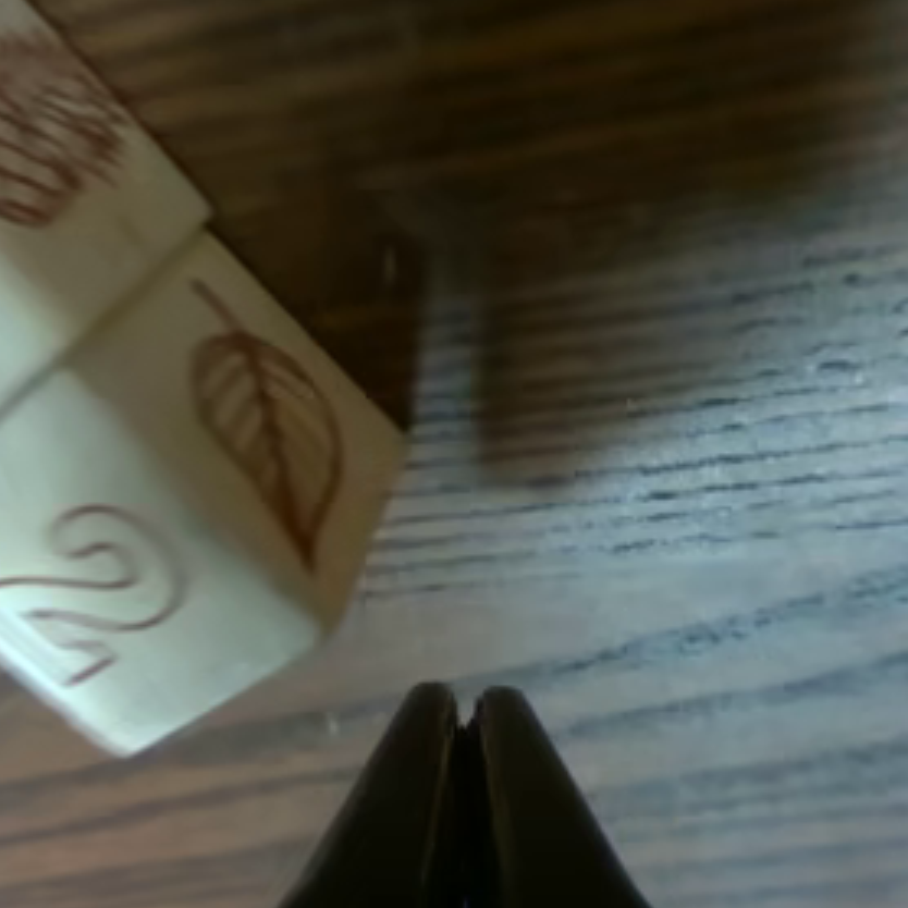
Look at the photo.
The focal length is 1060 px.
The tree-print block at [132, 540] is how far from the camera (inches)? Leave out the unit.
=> 3
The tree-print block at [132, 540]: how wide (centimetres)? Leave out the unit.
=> 4
